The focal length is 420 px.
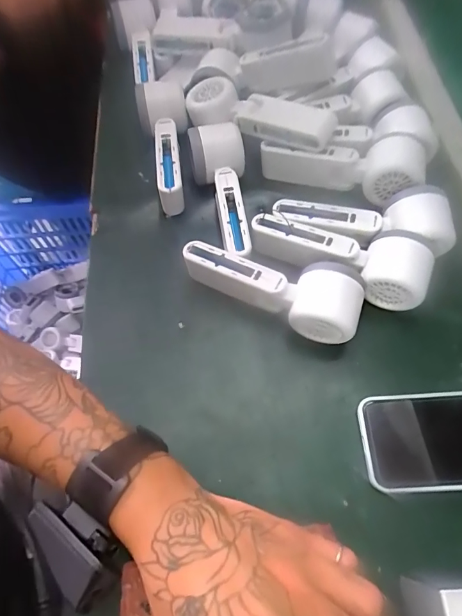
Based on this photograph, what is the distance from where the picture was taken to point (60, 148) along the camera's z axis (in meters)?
0.707

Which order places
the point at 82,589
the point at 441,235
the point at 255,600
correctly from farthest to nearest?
the point at 441,235
the point at 82,589
the point at 255,600

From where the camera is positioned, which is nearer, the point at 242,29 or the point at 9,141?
the point at 242,29

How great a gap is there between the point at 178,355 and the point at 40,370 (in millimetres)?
122

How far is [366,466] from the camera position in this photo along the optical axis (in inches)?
12.96

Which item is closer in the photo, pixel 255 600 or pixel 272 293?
pixel 255 600

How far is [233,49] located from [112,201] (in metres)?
0.220

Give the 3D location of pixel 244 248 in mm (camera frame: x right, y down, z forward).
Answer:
(13, -55, 385)

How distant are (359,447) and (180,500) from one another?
6.19 inches

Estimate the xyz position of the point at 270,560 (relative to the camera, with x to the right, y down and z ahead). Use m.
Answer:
(0.022, 0.142, 0.234)

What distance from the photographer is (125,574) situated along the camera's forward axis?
27.2 cm

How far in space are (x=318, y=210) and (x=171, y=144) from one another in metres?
0.164

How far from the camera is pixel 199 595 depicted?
21.8 cm

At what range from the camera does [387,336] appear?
14.95 inches

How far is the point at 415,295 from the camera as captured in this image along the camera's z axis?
14.47 inches

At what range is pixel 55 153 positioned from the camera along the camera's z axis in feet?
2.378

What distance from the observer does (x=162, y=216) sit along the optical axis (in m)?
0.446

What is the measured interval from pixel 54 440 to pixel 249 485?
153 millimetres

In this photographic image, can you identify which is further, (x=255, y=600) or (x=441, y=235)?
(x=441, y=235)

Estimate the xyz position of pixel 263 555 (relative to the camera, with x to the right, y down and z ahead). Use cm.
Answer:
(1.9, 14.0, 23.6)

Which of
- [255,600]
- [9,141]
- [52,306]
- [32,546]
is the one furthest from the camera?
[52,306]

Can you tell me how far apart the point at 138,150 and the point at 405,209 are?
29.0 cm

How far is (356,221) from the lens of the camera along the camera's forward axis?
388mm
